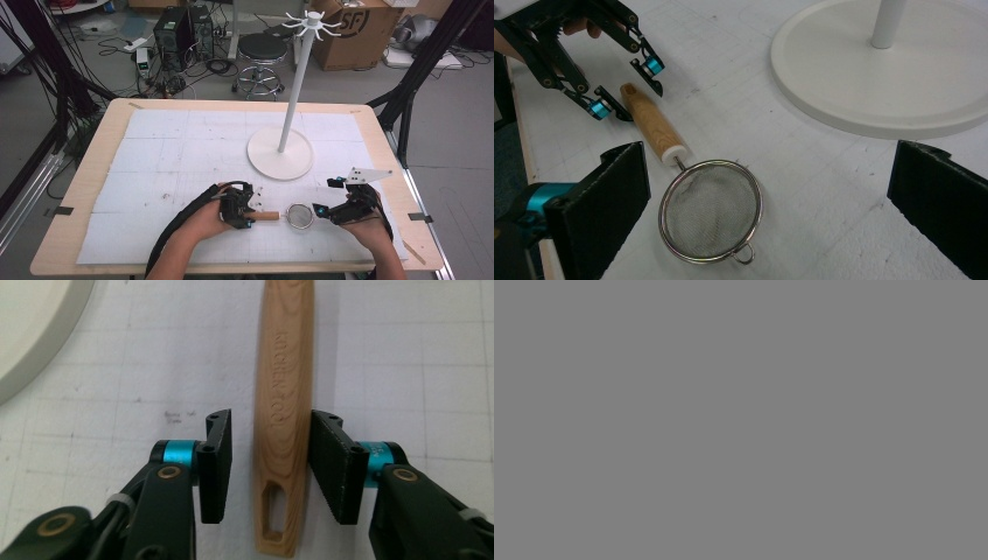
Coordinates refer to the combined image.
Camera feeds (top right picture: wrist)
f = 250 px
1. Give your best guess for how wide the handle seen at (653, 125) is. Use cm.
2.4
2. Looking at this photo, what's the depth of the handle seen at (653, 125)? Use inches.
8.3
